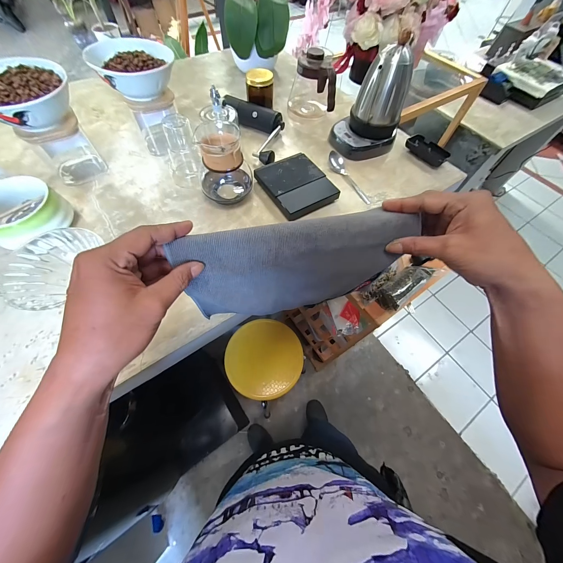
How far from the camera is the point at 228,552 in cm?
21.9

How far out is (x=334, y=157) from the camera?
0.58 metres

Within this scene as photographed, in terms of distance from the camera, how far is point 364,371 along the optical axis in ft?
4.67

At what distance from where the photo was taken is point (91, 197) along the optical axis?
0.51m

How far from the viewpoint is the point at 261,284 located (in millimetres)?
301

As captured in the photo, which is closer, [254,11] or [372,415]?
[254,11]

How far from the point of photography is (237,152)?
0.45 meters

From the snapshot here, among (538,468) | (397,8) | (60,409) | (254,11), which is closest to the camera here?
(60,409)

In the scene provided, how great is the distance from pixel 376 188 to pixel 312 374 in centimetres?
112.9

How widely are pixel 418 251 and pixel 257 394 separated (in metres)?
0.85

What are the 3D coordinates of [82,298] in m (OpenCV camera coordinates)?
(-0.148, 0.013, 0.179)

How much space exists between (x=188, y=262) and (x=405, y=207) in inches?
10.04

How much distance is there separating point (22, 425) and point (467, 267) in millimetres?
404

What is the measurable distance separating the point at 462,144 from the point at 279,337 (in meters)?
1.43

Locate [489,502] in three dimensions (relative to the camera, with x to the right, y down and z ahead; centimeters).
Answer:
(98.9, 105.1, 114.3)

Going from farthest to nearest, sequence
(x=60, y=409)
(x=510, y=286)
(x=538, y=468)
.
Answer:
(x=538, y=468) → (x=510, y=286) → (x=60, y=409)

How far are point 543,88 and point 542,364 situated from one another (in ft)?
6.07

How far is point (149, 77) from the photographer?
454 millimetres

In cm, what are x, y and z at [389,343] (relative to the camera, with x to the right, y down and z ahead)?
(70.1, 40.3, 155.9)

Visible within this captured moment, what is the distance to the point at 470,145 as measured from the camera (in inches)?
50.07

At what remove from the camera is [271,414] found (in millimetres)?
1288

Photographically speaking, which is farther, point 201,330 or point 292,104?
point 292,104

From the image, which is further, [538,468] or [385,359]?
[385,359]
